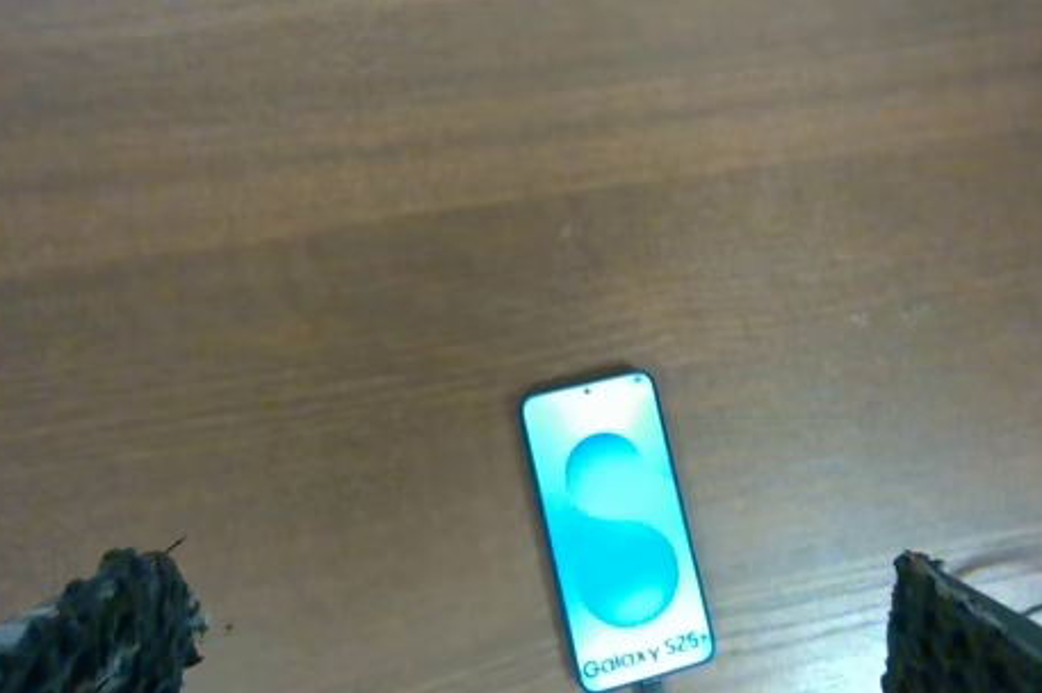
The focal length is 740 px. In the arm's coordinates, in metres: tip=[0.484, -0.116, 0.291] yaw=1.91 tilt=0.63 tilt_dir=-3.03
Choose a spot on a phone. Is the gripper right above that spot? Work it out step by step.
Phone: at (635, 609)
Where the gripper would land: (456, 493)
Error right in the picture ≈ 0.094 m
Error up in the picture ≈ -0.060 m
Picture right, in the arm's axes = (cos(yaw), sin(yaw)) = (cos(1.91), sin(1.91)) = (-0.333, 0.943)
Picture up, in the arm's axes = (-sin(yaw), cos(yaw)) = (-0.943, -0.333)
Move = error right × picture right + error up × picture up = 0.094 × (-0.333, 0.943) + (-0.060) × (-0.943, -0.333) = (0.025, 0.109) m
New position = tip + move = (0.484, -0.116) + (0.025, 0.109) = (0.509, -0.007) m
Distance to move = √(0.025² + 0.109²) = 0.112 m
Lined up (within 0.02 m)? 0.112 ≥ 0.02, so no
